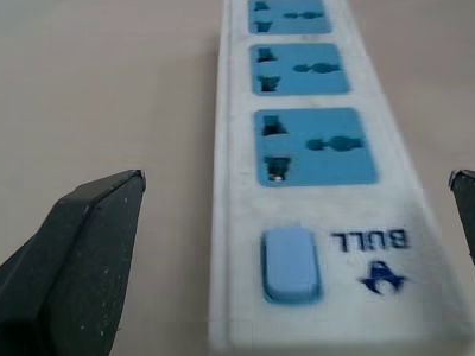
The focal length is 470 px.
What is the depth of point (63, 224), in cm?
7.2
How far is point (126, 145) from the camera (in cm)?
18.9
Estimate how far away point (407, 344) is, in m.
0.09
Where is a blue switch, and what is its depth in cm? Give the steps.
Pixel: (290, 254)
Edge pixels: (288, 226), (293, 303)
Apparent size = √((293 − 288)² + (303 − 226)²) = 77 px
Real size ≈ 1.8 cm
Distance from the camera = focal length × real size ÷ apparent size = 470 × 1.8 ÷ 77 = 11.0 cm
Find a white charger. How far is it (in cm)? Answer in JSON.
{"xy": [337, 302], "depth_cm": 9.8}
